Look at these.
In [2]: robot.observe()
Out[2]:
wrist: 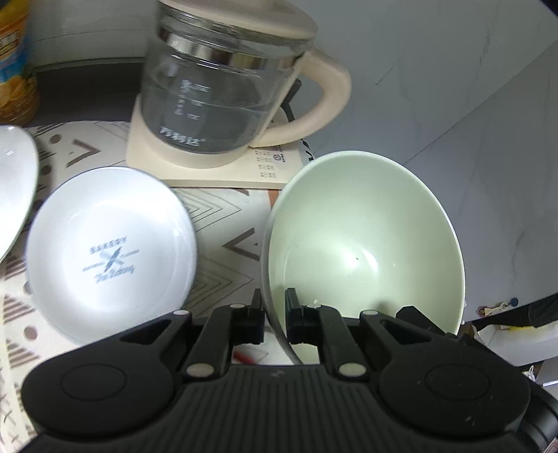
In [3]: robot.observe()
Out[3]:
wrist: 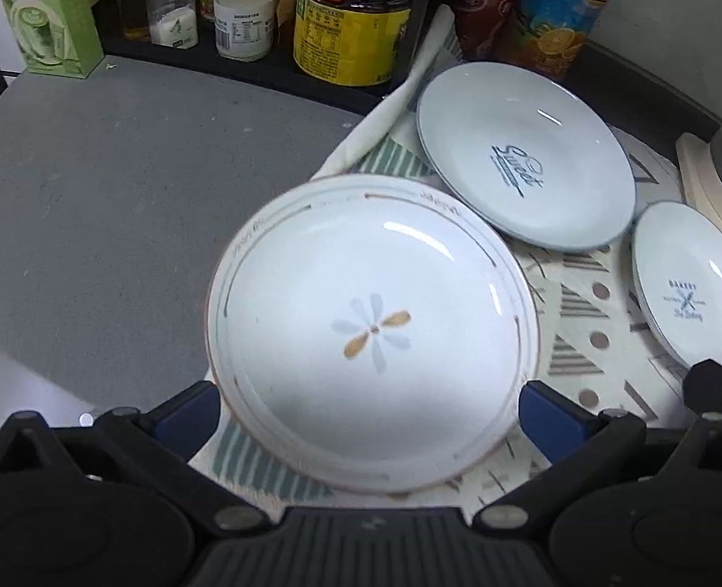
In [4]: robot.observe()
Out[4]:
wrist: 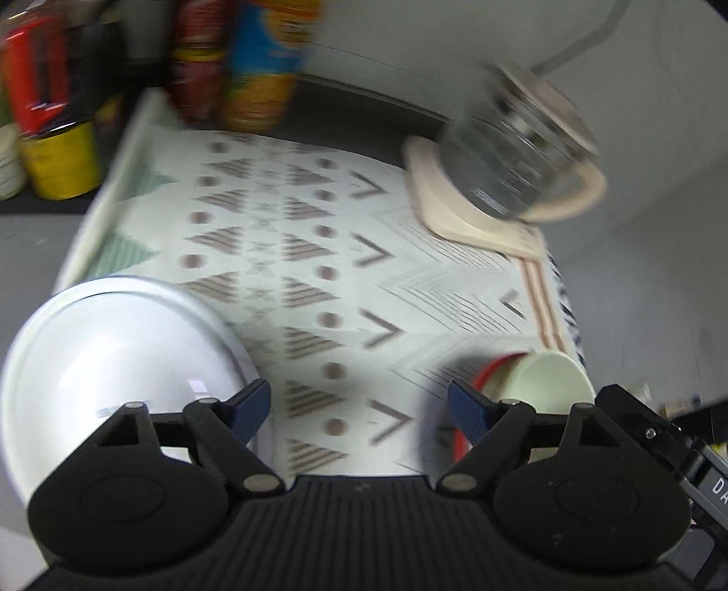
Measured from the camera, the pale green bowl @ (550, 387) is 0.257 meters away.
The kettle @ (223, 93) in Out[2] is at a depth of 0.182 meters.
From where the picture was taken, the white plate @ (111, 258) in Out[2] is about 0.212 meters away.
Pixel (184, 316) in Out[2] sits 0.090 meters from the camera.
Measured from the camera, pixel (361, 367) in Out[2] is 0.060 meters away.
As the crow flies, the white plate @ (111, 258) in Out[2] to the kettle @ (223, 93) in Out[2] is 0.180 meters.
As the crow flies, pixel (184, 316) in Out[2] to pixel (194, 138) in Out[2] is 0.180 meters.
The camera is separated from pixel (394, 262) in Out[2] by 0.195 meters.
